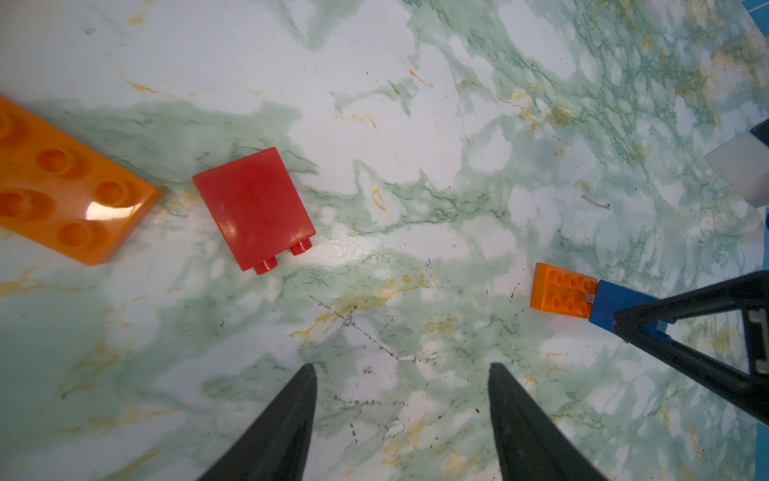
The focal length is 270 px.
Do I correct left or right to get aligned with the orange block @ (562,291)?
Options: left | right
right

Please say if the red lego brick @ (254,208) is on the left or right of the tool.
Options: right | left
left

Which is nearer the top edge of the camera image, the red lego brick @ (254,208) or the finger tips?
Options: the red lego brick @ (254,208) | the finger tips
the red lego brick @ (254,208)

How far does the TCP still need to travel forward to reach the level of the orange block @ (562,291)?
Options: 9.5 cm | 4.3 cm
9.5 cm

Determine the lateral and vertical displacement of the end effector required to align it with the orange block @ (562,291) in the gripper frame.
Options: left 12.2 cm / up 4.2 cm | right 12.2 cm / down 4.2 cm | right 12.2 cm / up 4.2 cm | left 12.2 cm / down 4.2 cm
right 12.2 cm / down 4.2 cm

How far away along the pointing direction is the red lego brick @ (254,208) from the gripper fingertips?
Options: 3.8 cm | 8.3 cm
3.8 cm

